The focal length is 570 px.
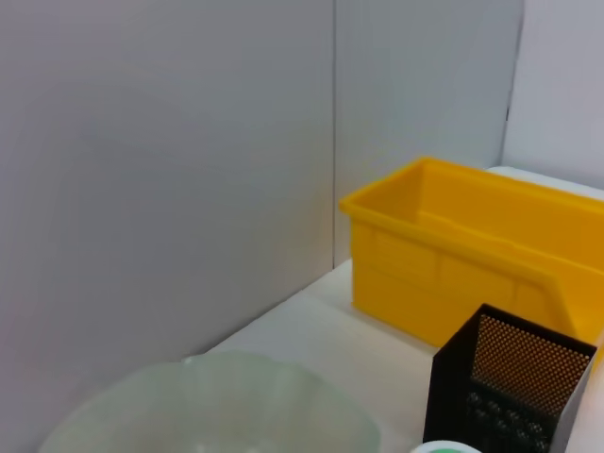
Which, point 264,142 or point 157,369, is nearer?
point 157,369

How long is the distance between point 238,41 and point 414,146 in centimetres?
30.3

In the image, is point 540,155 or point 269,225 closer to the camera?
point 269,225

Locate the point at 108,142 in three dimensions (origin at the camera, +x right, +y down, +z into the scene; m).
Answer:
(-0.123, -0.057, 0.379)

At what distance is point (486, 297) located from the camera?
0.44 metres

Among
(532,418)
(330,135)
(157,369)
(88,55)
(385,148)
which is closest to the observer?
(532,418)

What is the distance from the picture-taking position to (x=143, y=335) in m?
0.45

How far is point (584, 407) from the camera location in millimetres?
445

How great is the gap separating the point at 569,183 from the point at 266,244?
1.661 ft

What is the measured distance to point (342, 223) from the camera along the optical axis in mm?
607

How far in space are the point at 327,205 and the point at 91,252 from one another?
0.831 ft

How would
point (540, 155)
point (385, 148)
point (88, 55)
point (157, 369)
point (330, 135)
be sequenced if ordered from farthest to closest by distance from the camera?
1. point (540, 155)
2. point (385, 148)
3. point (330, 135)
4. point (157, 369)
5. point (88, 55)

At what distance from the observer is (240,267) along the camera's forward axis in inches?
20.12

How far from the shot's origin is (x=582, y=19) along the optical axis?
75.1 cm

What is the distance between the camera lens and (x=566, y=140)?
0.82 m

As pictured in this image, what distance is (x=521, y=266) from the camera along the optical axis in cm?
40.7

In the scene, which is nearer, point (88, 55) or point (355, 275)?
point (88, 55)

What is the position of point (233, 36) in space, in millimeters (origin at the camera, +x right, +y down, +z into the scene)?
(-46, -143, 429)

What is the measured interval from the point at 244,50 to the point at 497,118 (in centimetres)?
50.7

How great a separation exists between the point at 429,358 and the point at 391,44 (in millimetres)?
307

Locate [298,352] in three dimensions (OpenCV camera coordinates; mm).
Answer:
(3, 109, 506)

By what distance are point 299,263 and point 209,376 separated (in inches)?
7.13

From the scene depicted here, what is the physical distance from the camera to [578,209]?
495mm
